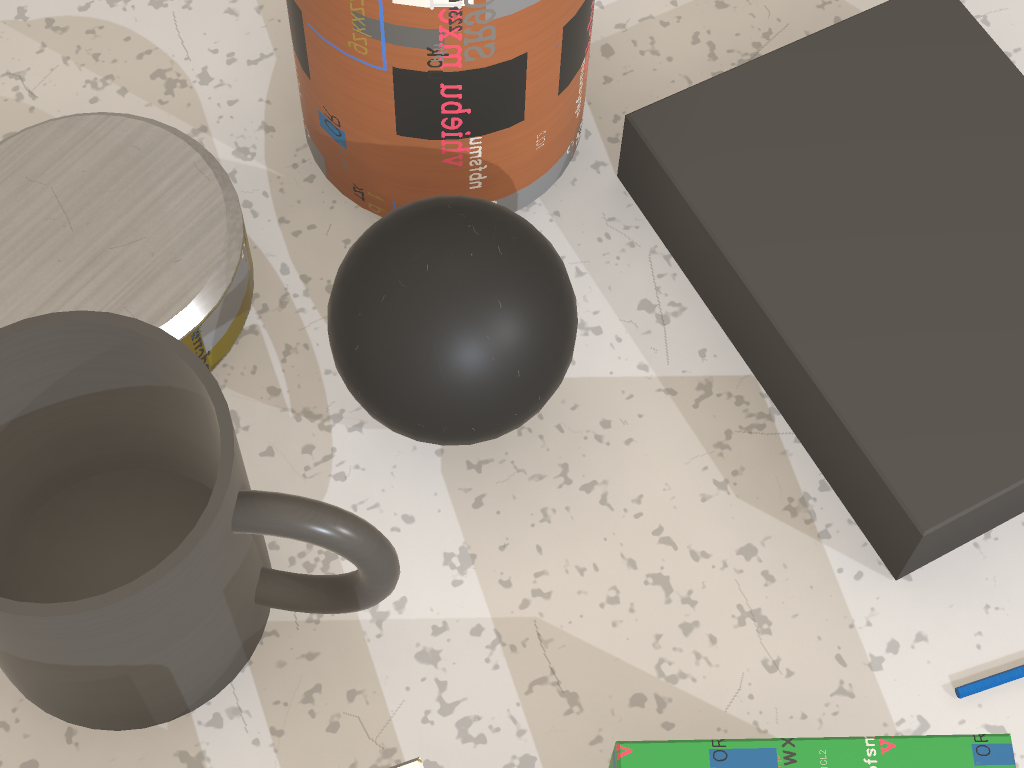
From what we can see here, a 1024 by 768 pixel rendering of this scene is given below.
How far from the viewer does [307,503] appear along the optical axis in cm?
38.1

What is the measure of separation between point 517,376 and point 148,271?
0.11m

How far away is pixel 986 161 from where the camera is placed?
48.1 centimetres

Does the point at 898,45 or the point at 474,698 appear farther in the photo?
the point at 898,45

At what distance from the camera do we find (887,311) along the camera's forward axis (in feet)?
1.50

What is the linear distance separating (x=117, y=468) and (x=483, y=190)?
0.422 feet

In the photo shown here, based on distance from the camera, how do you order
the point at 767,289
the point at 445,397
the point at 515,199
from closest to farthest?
the point at 445,397 → the point at 767,289 → the point at 515,199

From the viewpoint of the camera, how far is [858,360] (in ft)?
1.47

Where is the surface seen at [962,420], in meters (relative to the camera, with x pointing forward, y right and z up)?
(0.441, 0.118, -0.010)

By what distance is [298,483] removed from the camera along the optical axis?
46.4 cm

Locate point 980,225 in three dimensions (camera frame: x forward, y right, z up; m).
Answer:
(0.470, 0.131, 0.044)

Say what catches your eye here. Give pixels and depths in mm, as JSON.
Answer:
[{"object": "ball", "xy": [452, 320], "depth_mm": 417}]

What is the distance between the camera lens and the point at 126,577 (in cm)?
44.5

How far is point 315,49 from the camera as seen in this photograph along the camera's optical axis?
1.471ft

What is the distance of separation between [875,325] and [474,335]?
0.11 meters

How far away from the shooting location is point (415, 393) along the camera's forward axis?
0.42 metres

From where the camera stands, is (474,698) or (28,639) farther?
(474,698)

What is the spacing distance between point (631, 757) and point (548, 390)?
0.11m
